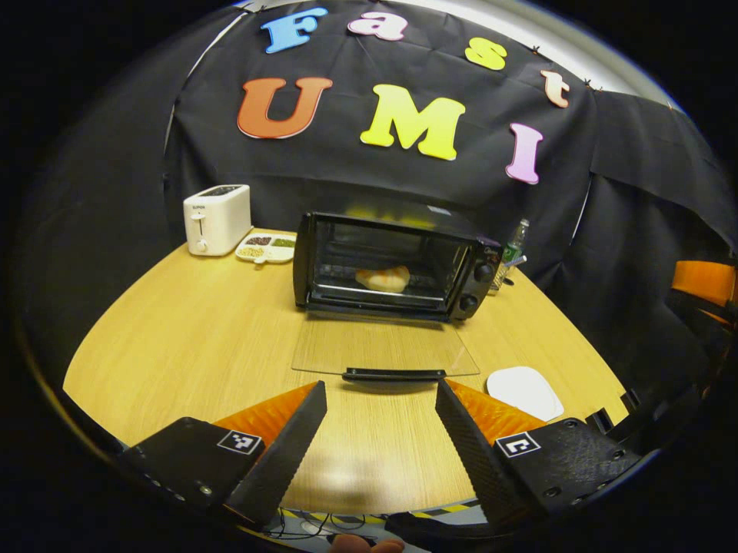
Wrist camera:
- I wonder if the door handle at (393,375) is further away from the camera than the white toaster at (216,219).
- no
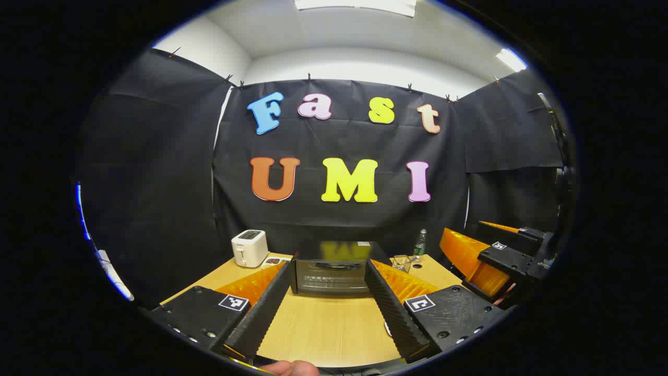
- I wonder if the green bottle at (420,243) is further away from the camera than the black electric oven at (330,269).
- yes
